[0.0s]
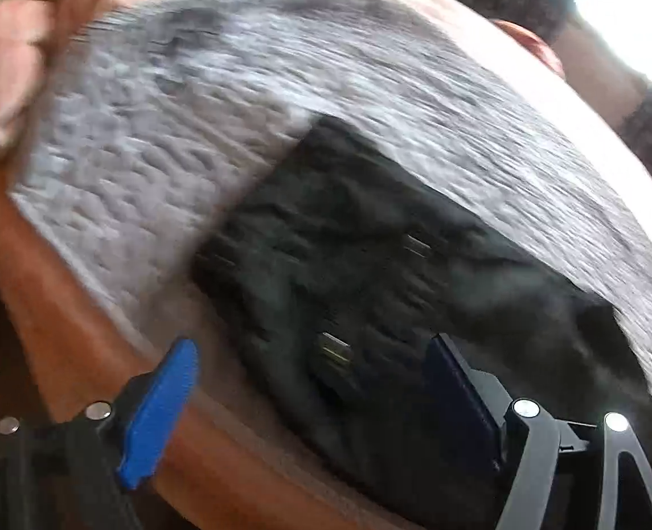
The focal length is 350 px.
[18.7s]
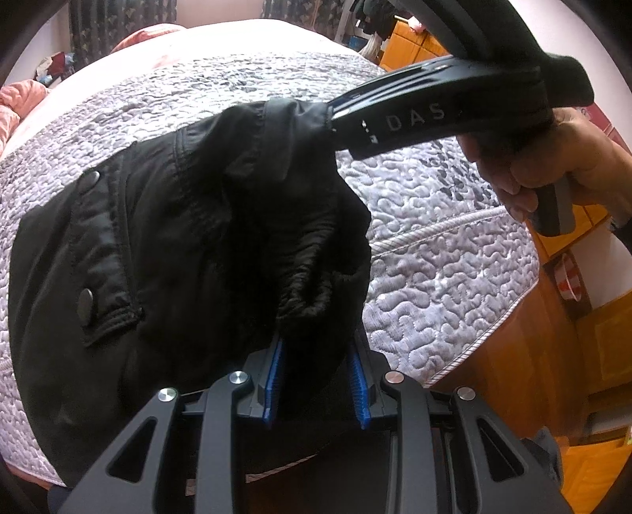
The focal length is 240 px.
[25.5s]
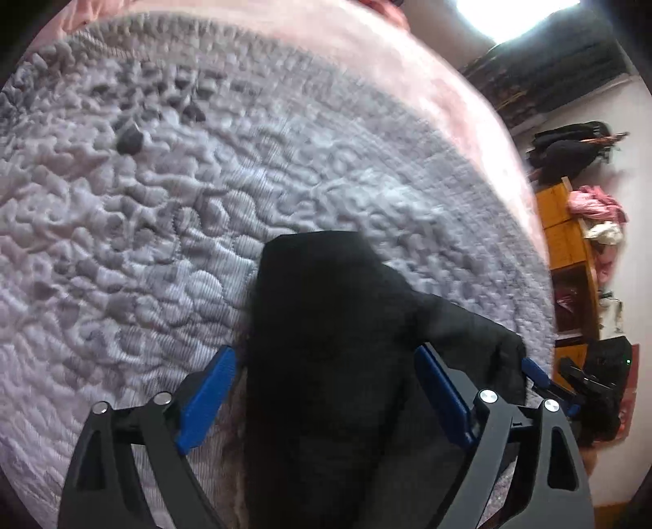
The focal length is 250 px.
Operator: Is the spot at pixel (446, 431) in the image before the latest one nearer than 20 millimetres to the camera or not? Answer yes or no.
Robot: no
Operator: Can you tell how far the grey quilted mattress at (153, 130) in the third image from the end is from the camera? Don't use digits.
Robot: two hundred thirty-five millimetres
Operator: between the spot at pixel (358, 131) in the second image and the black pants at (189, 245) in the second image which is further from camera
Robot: the black pants at (189, 245) in the second image
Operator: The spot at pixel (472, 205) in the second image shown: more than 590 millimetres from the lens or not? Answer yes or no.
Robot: no
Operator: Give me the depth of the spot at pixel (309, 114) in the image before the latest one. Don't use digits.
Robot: ninety-two millimetres
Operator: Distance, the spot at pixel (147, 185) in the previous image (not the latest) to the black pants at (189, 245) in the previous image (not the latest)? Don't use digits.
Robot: forty-seven millimetres
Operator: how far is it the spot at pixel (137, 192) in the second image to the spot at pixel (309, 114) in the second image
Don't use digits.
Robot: one hundred two millimetres
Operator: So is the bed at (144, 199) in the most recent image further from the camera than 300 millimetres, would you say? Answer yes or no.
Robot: no
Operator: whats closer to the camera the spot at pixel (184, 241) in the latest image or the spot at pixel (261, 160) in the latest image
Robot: the spot at pixel (184, 241) in the latest image
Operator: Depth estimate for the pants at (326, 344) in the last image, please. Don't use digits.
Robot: one hundred forty-five millimetres
